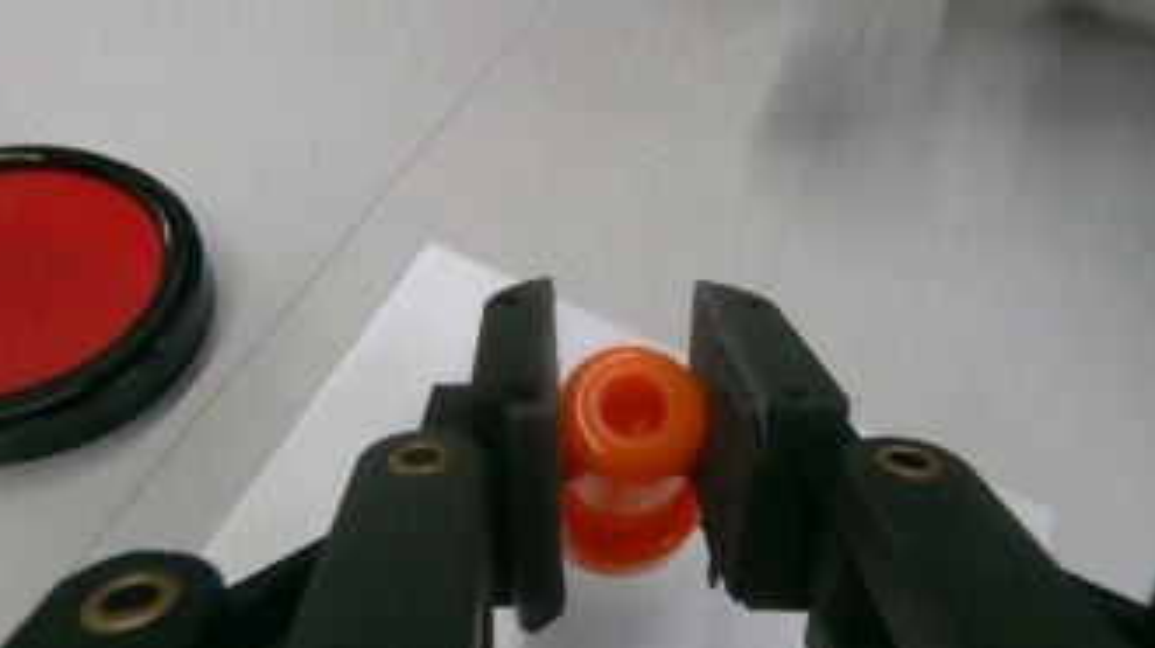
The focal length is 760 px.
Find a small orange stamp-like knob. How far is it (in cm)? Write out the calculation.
Location: (635, 415)
Edges: (633, 348), (633, 572)
Size in pixels = 572 - 348 = 224 px
Physical size ≈ 3.0 cm
Depth = focal length × physical size / size in pixels = 760 × 3.0 / 224 = 10.2 cm
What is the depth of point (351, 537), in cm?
6.3
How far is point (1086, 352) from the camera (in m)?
0.186
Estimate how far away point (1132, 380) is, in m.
0.183
